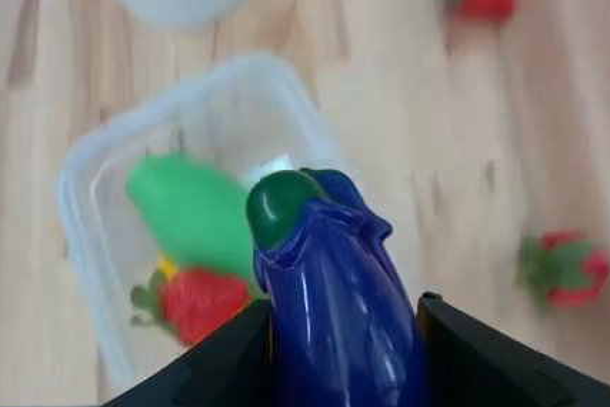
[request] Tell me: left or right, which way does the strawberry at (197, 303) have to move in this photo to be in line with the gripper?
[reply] right
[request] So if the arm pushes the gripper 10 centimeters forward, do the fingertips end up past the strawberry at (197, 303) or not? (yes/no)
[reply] yes
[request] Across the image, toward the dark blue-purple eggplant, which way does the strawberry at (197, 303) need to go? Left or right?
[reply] right
